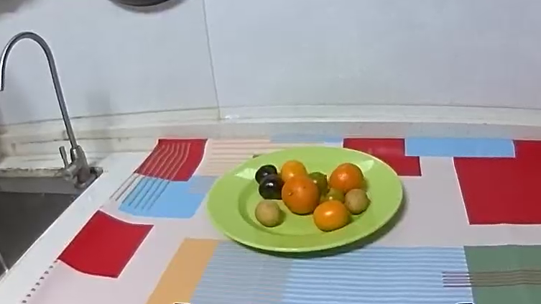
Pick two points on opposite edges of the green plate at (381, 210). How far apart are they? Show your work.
Physical size ≈ 21.9 cm
Opposite edges: (206, 200), (402, 200)
Size in the image = 402 - 206 = 196 px
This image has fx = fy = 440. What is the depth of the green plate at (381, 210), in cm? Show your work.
Depth = focal length * physical size / size in the image = 440 * 21.9 / 196 = 49.2 cm
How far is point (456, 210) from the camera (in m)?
0.477
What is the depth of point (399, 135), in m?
0.604
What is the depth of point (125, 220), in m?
0.497
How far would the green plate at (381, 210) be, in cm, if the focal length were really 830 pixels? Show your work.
Depth = focal length * physical size / size in the image = 830 * 21.9 / 196 = 92.7 cm
